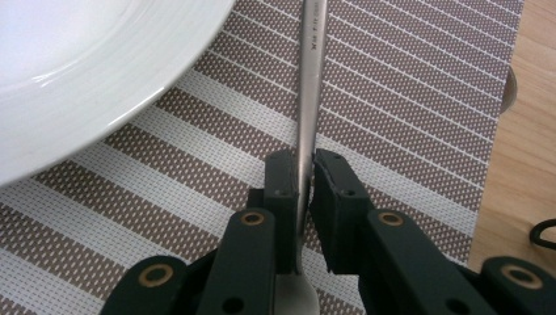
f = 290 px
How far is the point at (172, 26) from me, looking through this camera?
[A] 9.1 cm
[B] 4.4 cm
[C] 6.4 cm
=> A
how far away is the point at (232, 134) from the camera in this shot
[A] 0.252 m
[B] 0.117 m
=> B
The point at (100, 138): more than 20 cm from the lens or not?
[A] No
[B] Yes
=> A
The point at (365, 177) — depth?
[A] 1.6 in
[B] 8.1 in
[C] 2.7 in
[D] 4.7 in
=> D
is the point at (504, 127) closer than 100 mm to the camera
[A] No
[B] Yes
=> A
